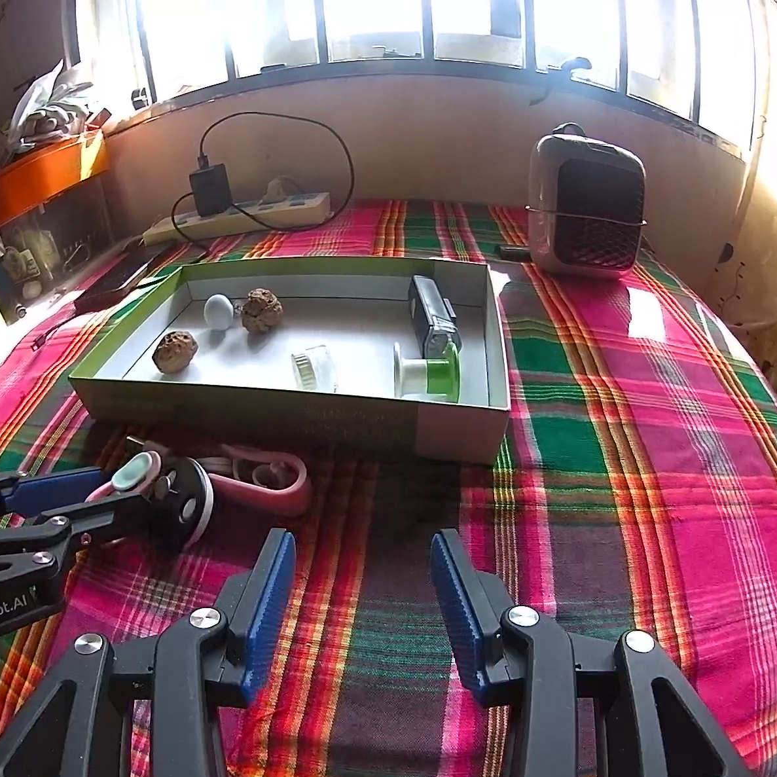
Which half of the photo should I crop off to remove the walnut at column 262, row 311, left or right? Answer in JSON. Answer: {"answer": "left"}
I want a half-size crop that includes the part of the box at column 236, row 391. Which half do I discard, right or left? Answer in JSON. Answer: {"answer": "right"}
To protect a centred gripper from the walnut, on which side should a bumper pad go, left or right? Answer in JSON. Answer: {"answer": "left"}
